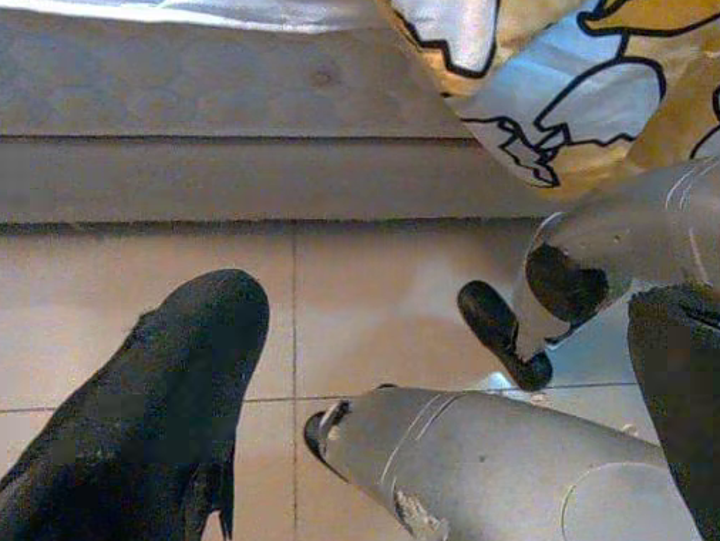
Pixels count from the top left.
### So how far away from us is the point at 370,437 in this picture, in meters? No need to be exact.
0.37 meters, roughly.

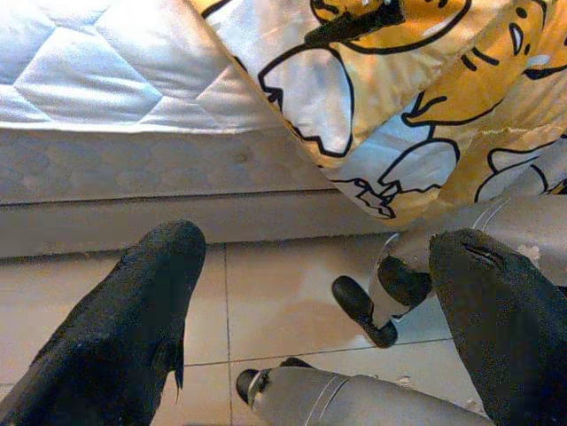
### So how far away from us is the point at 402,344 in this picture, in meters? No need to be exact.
0.83 meters, roughly.

